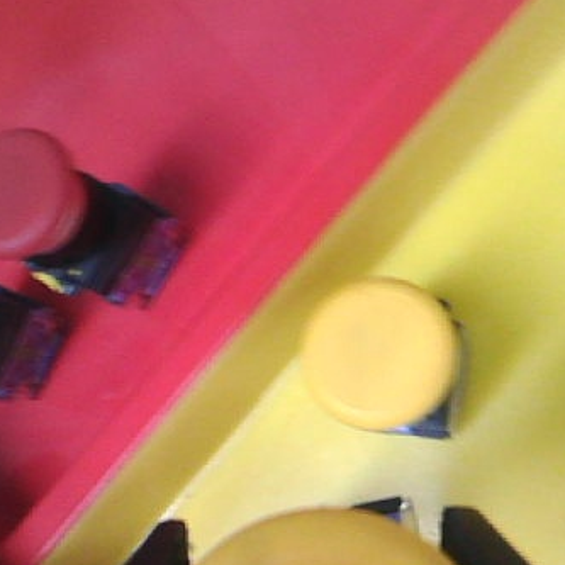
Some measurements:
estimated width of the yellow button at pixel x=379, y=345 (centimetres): 3.7
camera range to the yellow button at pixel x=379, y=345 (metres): 0.197
